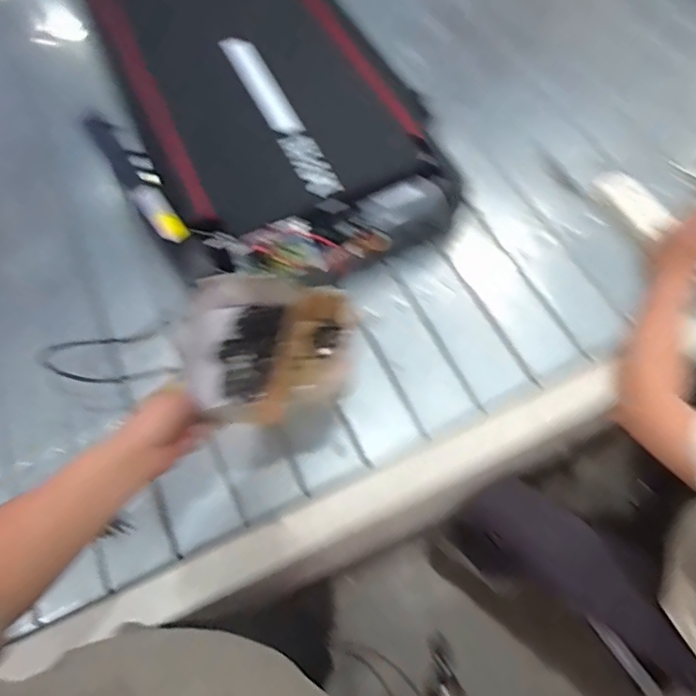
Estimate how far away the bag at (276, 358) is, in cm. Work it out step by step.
Opposite edges: (174, 342), (351, 342)
Actual size ≈ 23.3 cm
Apparent size = 351 − 174 = 177 px
Focal length ≈ 550 px
Depth = focal length × actual size / apparent size = 550 × 23.3 / 177 = 72.4 cm
